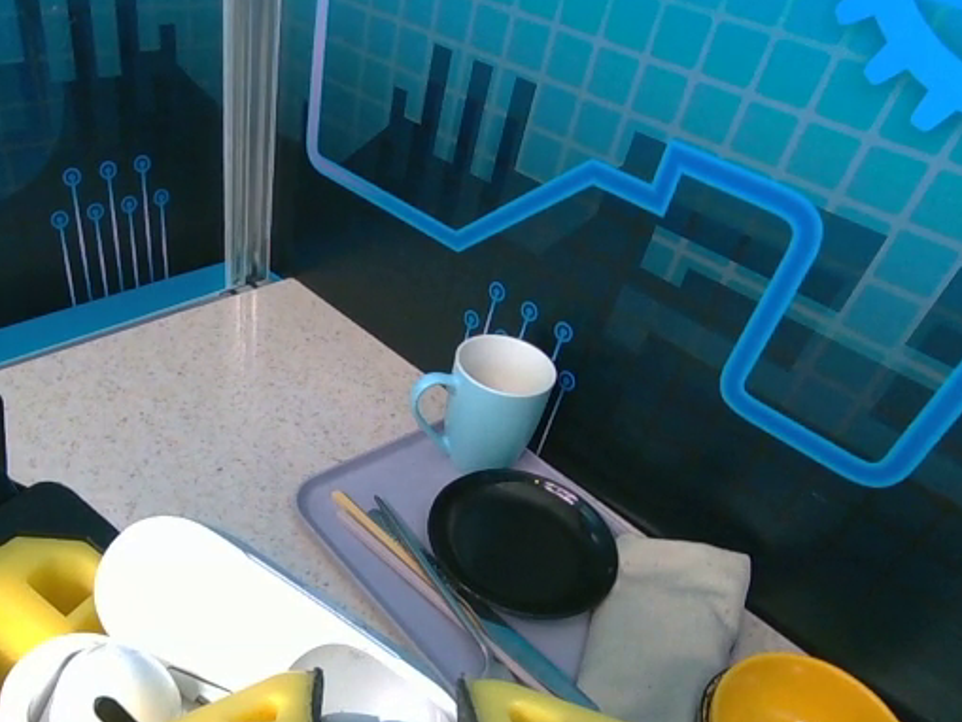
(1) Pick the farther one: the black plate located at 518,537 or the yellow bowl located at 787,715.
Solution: black plate
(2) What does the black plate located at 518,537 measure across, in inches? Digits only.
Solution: 6
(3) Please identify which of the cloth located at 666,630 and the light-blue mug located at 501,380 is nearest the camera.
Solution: cloth
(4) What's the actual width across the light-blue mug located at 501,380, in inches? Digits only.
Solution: 5
